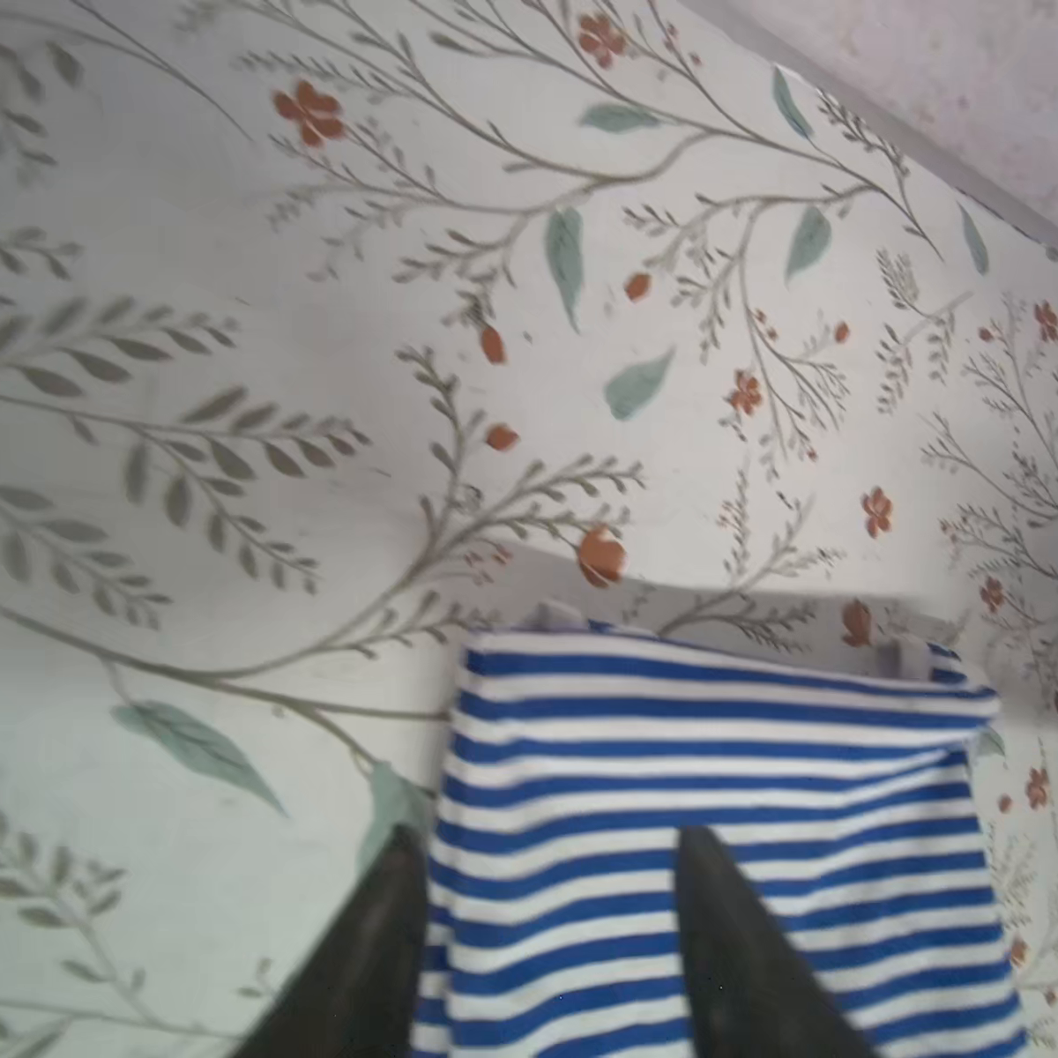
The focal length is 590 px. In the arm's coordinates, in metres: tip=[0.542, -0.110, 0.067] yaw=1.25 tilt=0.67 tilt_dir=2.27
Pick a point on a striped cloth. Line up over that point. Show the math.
Striped cloth: at (618, 736)
Where the gripper would land: (477, 776)
Offset right in the image ≈ 0.034 m
Offset up in the image ≈ 0.007 m
Image right, in the arm's axes = (cos(yaw), sin(yaw)) = (cos(1.25), sin(1.25)) = (0.315, 0.949)
Image up, in the arm's axes = (-sin(yaw), cos(yaw)) = (-0.949, 0.315)
Move = offset right × image right + offset up × image up = 0.034 × (0.315, 0.949) + 0.007 × (-0.949, 0.315) = (0.004, 0.034) m
New position = tip + move = (0.542, -0.110) + (0.004, 0.034) = (0.546, -0.076) m
Distance to move = √(0.004² + 0.034²) = 0.034 m
Already lined up (within 0.02 m)? 0.034 ≥ 0.02, so no
